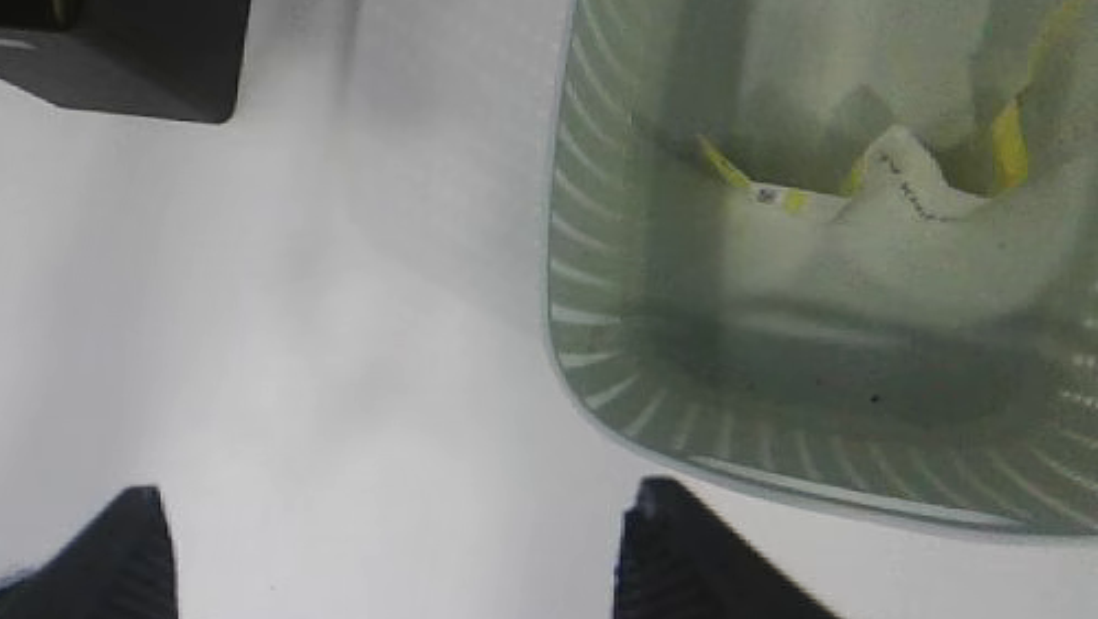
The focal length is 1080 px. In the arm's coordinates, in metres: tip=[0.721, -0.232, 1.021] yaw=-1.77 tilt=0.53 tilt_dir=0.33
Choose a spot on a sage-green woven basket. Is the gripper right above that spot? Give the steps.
Sage-green woven basket: pixel (659, 417)
Where the gripper would land: (580, 384)
Error right in the picture ≈ 0.026 m
Error up in the picture ≈ -0.005 m
Picture right, in the arm's axes = (cos(yaw), sin(yaw)) = (cos(-1.77), sin(-1.77)) = (-0.198, -0.980)
Picture up, in the arm's axes = (-sin(yaw), cos(yaw)) = (0.980, -0.198)
Move = error right * picture right + error up * picture up = 0.026 * (-0.198, -0.980) + (-0.005) * (0.980, -0.198) = (-0.010, -0.024) m
New position = tip + move = (0.721, -0.232) + (-0.010, -0.024) = (0.711, -0.256) m
Distance to move = sqrt((-0.010)^2 + (-0.024)^2) = 0.026 m
Lined up (within 0.02 m)? 0.026 >= 0.02, so no
